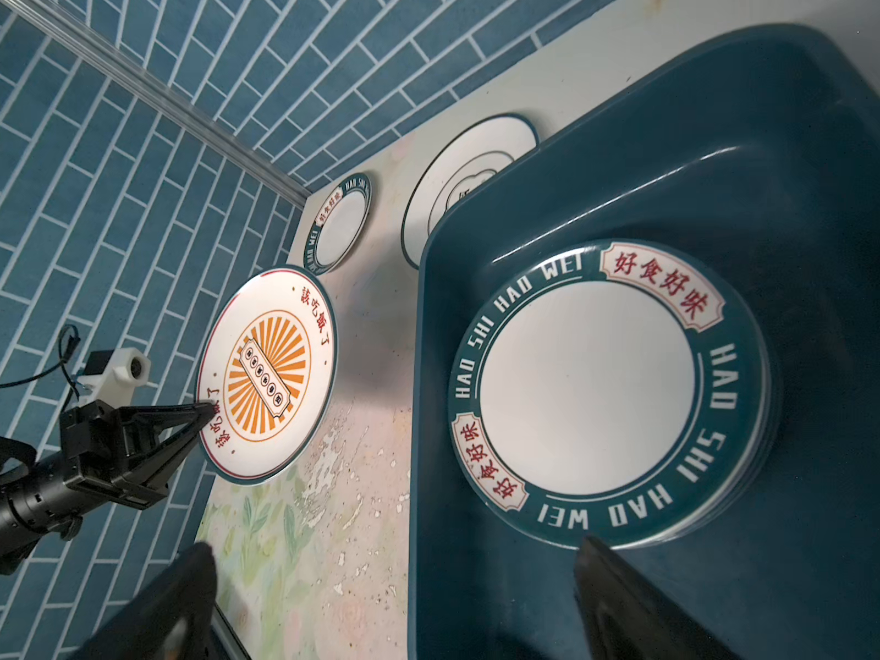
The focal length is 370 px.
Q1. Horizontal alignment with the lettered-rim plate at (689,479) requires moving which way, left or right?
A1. Right

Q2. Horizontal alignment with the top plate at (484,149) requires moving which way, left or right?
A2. Right

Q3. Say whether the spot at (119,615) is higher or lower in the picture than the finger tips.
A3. Lower

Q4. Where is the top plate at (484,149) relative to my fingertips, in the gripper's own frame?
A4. 11.7 cm right, 8.3 cm up, 41.6 cm forward

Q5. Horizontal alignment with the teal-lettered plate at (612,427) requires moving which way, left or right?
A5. Right

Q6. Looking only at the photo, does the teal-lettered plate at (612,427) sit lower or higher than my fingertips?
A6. Higher

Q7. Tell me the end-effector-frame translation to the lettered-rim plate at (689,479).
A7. 14.2 cm right, 4.3 cm down, 6.5 cm forward

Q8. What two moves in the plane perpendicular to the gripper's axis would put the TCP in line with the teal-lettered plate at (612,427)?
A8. 12.5 cm right, 4.2 cm down

